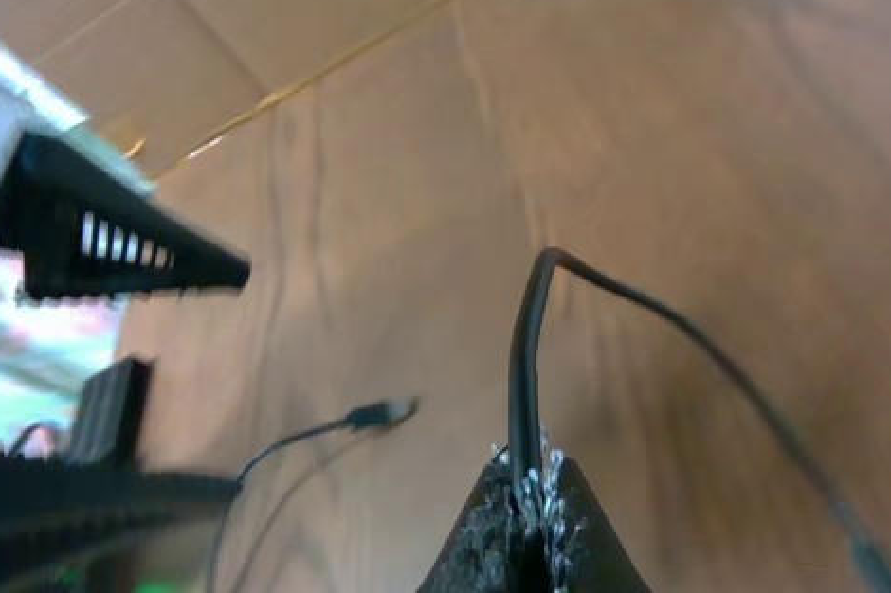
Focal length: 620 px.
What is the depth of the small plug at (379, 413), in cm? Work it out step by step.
Real size ≈ 5.0 cm
Edges: (345, 418), (417, 409)
Apparent size = √((417 - 345)² + (418 - 409)²) = 73 px
Depth = focal length × real size / apparent size = 620 × 5.0 / 73 = 42.5 cm
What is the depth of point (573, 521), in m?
0.077
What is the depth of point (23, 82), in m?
0.729
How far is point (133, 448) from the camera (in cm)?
52.3
